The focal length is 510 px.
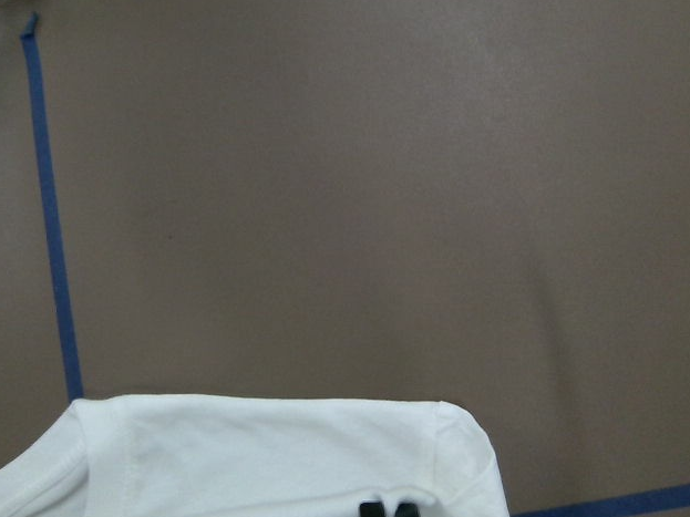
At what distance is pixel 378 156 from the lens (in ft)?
0.934

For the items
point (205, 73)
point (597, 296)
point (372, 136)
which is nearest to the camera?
point (597, 296)

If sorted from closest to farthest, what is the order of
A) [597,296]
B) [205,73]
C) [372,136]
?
[597,296]
[372,136]
[205,73]

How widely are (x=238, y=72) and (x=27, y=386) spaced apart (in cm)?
22.4

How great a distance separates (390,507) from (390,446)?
0.090 feet

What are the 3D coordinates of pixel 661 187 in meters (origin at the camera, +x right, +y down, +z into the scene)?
(0.161, -0.036, 0.259)

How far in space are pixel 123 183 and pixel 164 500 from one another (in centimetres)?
18.2

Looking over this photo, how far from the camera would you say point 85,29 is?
326 millimetres

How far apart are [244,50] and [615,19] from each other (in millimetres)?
209

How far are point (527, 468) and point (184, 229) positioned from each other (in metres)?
0.224

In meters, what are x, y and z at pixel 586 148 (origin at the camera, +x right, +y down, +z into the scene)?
(0.126, -0.057, 0.268)

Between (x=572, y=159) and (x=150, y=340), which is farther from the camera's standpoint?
(x=150, y=340)

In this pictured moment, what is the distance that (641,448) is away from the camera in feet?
0.804

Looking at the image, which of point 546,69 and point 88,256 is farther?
point 88,256

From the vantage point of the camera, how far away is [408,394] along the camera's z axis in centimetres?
26.5

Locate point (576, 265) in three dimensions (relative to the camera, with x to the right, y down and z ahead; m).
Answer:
(0.118, 0.003, 0.260)

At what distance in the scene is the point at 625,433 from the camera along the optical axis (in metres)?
0.247

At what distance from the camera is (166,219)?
300 millimetres

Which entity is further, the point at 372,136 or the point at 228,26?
the point at 228,26

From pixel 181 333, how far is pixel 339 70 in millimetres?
176

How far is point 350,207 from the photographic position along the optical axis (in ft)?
0.929

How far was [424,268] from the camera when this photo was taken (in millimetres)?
272

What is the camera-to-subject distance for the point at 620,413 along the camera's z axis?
9.79 inches
